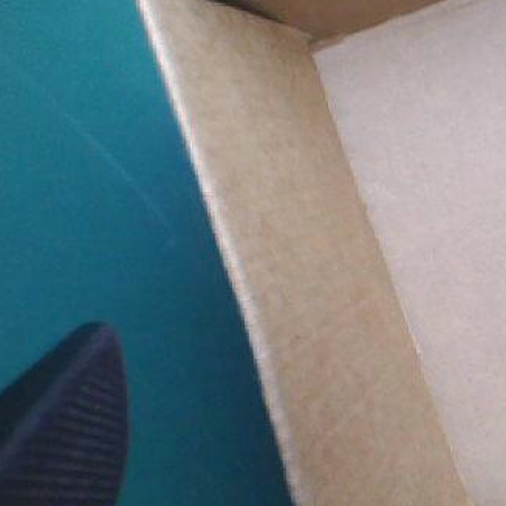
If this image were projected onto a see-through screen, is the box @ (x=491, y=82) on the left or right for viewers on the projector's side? Right.
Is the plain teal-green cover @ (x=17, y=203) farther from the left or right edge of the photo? Right.
